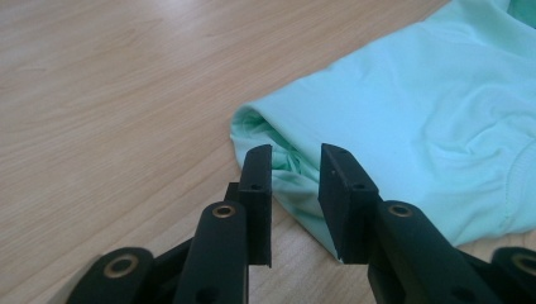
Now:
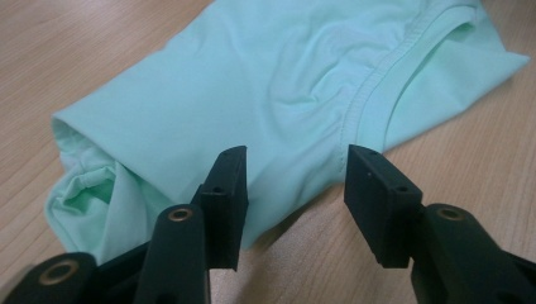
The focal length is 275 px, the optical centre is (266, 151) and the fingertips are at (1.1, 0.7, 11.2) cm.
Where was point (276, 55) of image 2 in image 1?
[432, 101]
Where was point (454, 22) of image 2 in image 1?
out of view
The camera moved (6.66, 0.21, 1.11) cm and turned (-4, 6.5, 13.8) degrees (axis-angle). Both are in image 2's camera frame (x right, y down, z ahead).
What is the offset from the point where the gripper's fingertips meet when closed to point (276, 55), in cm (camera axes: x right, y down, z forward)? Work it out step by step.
Match in image 1: (432, 101)
Lens distortion: small
With the camera's turn undone = (432, 101) rotated by (4, -6.5, -13.8) degrees = (377, 51)
Shift in x = 377 - 276 = 101 px
Pixels from centre = 377 - 266 = 111 px
Depth = (focal length × move right - pixels from centre × move ahead) / shift = (275 × 6.66 - 111 × 1.11) / 101 = (1831.5 - 123.21) / 101 = 1708.29 / 101 = 16.9 cm
Right of the camera = (x - centre x) × depth / focal length = (276 - 266) × 16.9 / 275 = 0.6 cm
Down from the camera = (y - centre y) × depth / focal length = (55 - 151) × 16.9 / 275 = -5.9 cm
From the fingertips = (right, down, depth) - fingertips = (0.6, -5.9, 16.9) - (1.1, 0.7, 11.2) = (-0.5, -6.6, 5.7) cm
Would the fingertips close on that exact spot? no
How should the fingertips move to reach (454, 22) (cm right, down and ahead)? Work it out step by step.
Match in image 1: out of view, so can't triangulate
Depth by eye ≈ 16.2 cm
Right of the camera ≈ 11.2 cm
Down from the camera ≈ -7.7 cm
From the fingertips = (right, down, depth) - fingertips = (11.2, -7.7, 16.2) - (1.1, 0.7, 11.2) = (10.1, -8.4, 5.0) cm
Would the fingertips close on that exact spot? no
